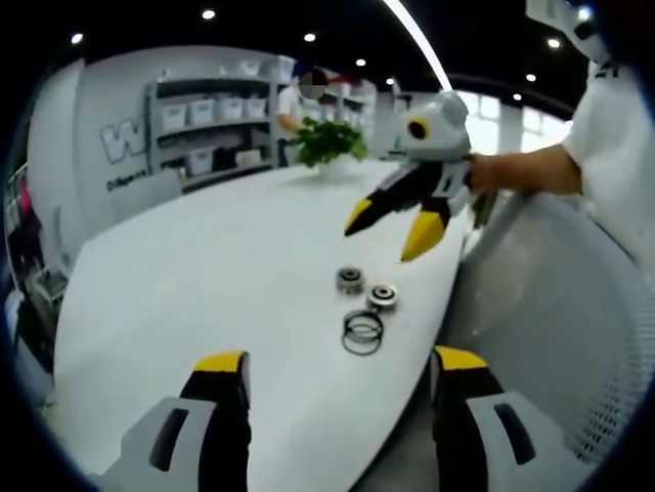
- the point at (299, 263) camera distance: 36.7 centimetres
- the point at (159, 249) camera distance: 41.3 centimetres
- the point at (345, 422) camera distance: 14.7 centimetres
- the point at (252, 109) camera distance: 188.8 centimetres
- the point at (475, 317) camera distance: 24.8 centimetres
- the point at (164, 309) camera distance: 25.1 centimetres
